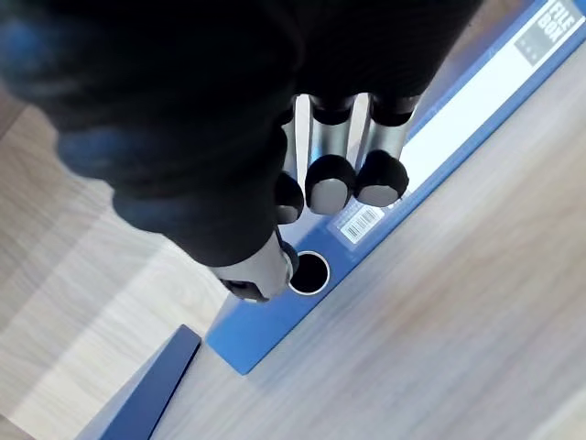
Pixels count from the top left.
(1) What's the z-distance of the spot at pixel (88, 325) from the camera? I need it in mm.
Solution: Approximately 400 millimetres
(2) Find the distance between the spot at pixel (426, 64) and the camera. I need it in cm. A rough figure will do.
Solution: Approximately 7 centimetres
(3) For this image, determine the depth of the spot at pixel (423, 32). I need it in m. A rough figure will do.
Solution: Approximately 0.06 metres
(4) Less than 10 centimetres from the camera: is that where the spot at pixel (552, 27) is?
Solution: Nope
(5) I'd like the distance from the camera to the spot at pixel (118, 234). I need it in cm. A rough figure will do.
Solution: Approximately 38 centimetres
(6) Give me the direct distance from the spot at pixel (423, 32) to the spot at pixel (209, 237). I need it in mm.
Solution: Approximately 71 millimetres
